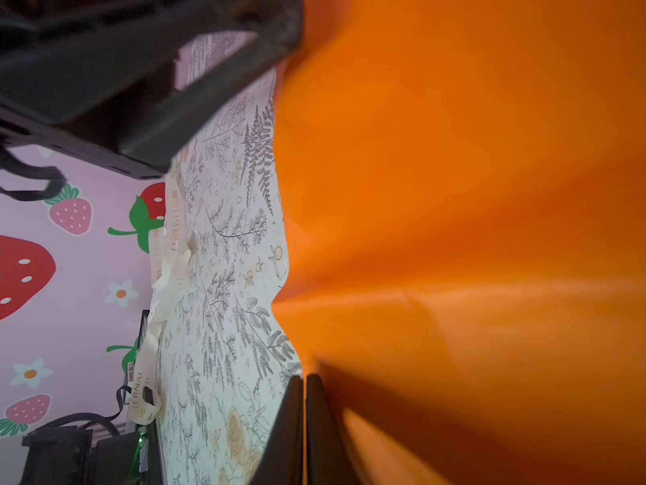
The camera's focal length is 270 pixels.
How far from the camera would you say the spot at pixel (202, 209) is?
around 31.2 cm
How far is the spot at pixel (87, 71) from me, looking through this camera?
around 6.7 cm
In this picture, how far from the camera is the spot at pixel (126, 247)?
around 56.3 cm
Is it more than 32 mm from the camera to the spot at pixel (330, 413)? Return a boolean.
true
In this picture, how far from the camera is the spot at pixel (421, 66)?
around 6.5 cm
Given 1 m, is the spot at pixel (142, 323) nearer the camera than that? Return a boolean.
true
